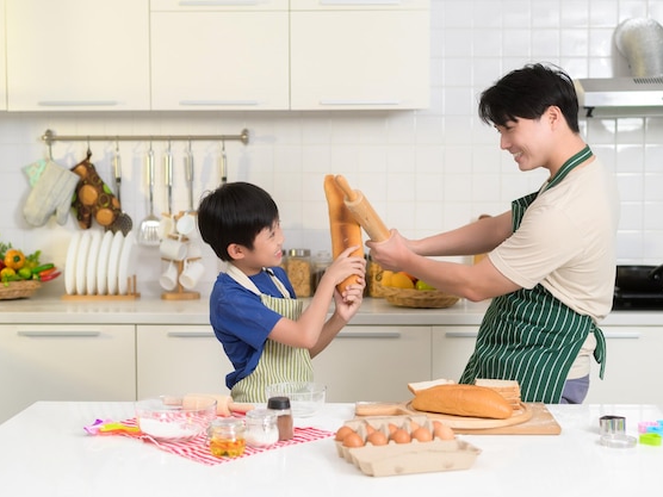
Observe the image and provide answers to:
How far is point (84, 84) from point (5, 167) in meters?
0.66

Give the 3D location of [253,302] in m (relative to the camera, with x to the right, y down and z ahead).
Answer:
(-0.18, 0.13, 2.25)

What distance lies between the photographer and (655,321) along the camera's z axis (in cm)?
339

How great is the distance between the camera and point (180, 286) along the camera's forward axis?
3925mm

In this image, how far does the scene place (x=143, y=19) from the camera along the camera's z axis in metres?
3.68

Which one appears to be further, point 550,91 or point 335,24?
point 335,24

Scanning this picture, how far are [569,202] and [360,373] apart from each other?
1.44 meters

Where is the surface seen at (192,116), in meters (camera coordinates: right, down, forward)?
(-0.59, -0.56, 4.05)

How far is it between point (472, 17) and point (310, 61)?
784mm

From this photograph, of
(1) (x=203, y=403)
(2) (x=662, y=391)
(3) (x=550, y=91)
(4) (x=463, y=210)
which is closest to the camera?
(1) (x=203, y=403)

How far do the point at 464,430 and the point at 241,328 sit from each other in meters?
0.64

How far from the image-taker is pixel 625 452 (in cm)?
174

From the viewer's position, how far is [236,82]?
12.1 ft

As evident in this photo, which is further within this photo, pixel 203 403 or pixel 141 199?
pixel 141 199

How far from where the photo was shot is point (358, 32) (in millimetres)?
3632

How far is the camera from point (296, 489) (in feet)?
4.99

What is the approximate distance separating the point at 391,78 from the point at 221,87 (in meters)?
0.66

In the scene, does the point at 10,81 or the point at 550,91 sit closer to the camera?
the point at 550,91

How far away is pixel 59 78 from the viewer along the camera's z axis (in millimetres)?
3717

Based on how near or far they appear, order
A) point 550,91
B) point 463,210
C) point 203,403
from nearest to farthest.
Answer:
1. point 203,403
2. point 550,91
3. point 463,210

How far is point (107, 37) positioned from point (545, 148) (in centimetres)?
204

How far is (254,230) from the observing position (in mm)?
2289

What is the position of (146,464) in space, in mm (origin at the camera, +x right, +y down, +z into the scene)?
(-325, 378, 1671)
